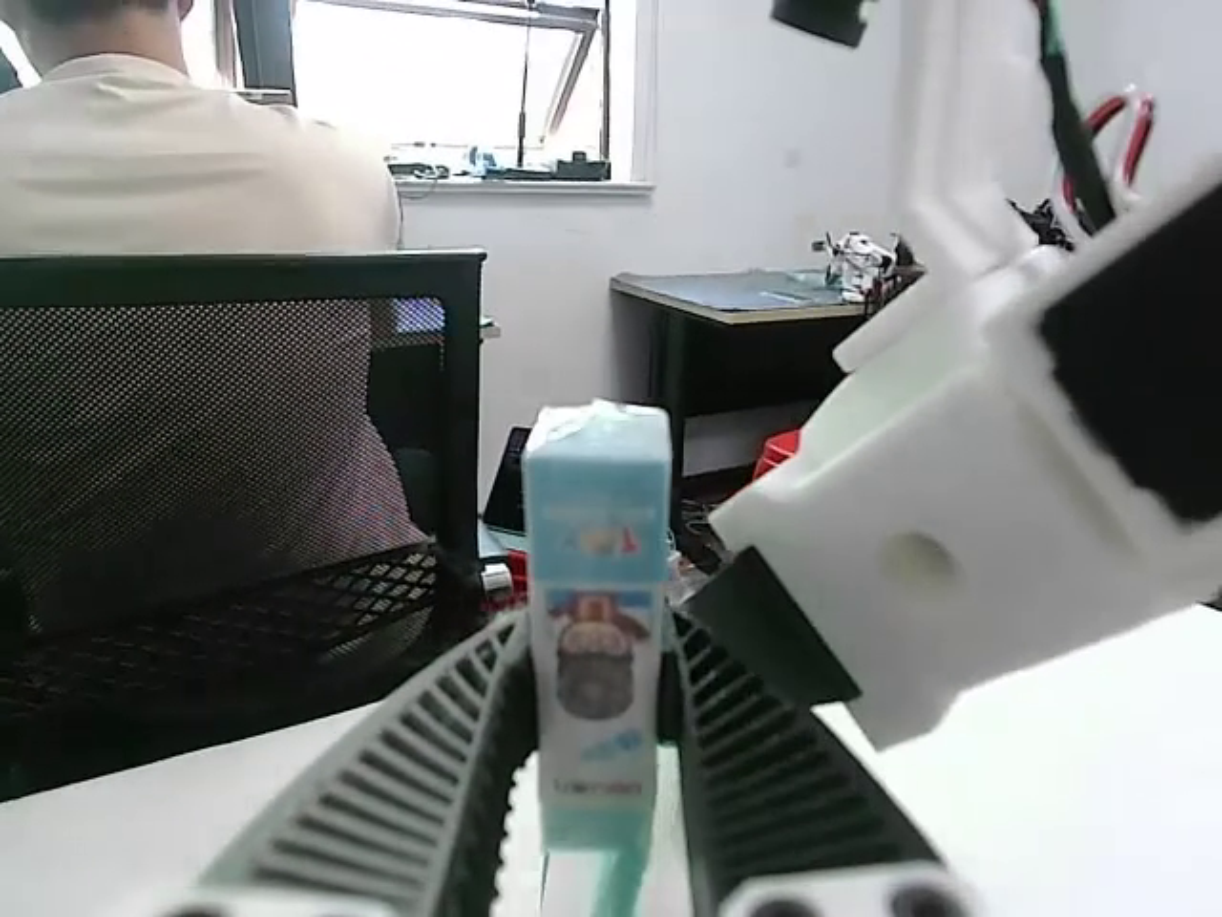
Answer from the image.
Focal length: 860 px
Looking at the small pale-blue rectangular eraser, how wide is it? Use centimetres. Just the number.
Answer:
1.7
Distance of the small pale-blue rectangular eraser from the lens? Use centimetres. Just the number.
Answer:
10.6
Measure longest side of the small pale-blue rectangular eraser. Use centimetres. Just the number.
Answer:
6.4
